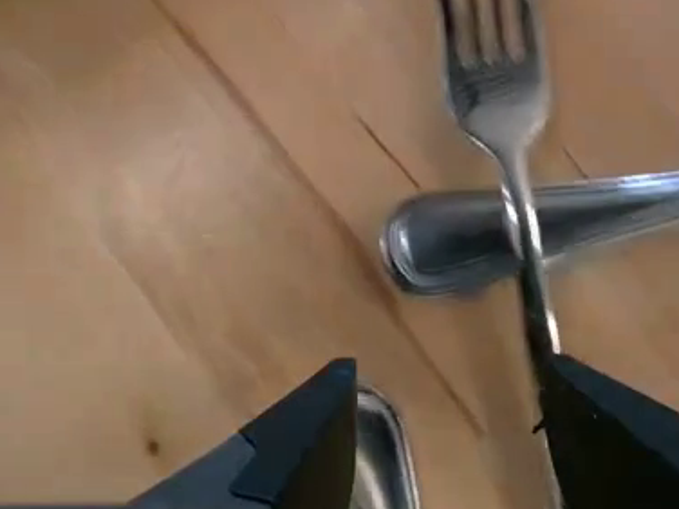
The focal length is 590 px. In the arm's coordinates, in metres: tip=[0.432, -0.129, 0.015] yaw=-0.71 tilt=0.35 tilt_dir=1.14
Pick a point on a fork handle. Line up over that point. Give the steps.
Fork handle: pixel (531, 300)
Spot straight below the gripper: (457, 365)
Offset right in the picture ≈ 0.016 m
Offset up in the picture ≈ 0.014 m
Picture right, in the arm's axes = (cos(yaw), sin(yaw)) = (cos(-0.71), sin(-0.71)) = (0.758, -0.652)
Picture up, in the arm's axes = (-sin(yaw), cos(yaw)) = (0.652, 0.758)
Move = offset right × picture right + offset up × picture up = 0.016 × (0.758, -0.652) + 0.014 × (0.652, 0.758) = (0.021, 0.000) m
Target = tip + move = (0.432, -0.129) + (0.021, 0.000) = (0.453, -0.129) m
Distance to move = √(0.021² + 0.000²) = 0.021 m
Already lined up (within 0.02 m)? 0.021 ≥ 0.02, so no
